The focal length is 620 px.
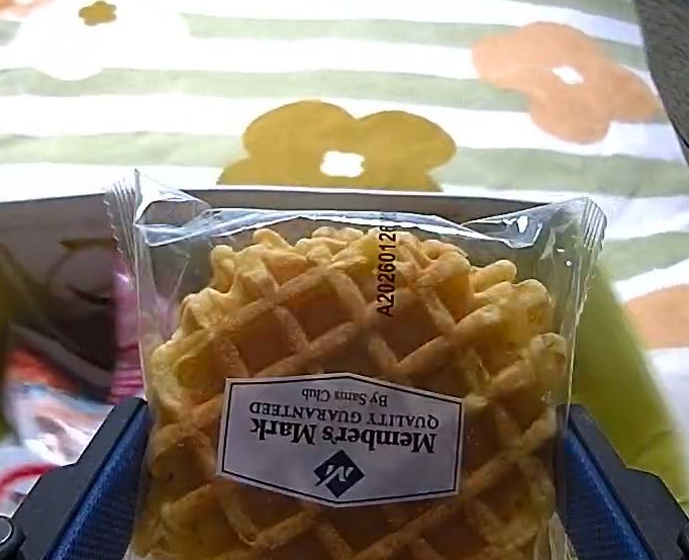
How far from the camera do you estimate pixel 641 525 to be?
0.08 m

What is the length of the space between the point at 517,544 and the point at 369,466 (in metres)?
0.03

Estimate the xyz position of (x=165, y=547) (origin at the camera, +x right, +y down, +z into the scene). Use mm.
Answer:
(-33, 50, 105)

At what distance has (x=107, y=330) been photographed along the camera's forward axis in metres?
0.32

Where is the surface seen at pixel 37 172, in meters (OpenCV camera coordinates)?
(-0.358, -0.122, 0.656)

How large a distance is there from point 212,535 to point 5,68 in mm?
883

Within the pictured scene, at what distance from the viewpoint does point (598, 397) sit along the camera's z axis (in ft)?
0.81

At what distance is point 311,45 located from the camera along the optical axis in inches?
33.06

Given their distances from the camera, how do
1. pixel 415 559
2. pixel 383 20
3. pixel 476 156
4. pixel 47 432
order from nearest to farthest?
pixel 415 559
pixel 47 432
pixel 476 156
pixel 383 20

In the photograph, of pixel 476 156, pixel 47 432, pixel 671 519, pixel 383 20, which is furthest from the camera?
pixel 383 20

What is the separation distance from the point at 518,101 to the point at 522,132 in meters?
0.07

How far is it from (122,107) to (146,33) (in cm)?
16.7

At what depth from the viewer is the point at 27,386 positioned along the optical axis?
25.9 cm

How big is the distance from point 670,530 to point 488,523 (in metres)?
0.03

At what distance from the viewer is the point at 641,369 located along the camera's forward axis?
0.766ft

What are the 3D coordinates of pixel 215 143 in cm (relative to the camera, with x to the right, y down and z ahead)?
(-15.1, -16.0, 70.6)

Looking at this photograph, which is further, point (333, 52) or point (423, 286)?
point (333, 52)

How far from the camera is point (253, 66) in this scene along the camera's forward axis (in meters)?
0.80

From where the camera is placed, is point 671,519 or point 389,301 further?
point 389,301

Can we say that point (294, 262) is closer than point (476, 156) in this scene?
Yes

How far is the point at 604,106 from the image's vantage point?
0.81 m

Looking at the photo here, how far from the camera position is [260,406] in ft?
0.34

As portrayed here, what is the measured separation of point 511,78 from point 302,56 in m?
0.30
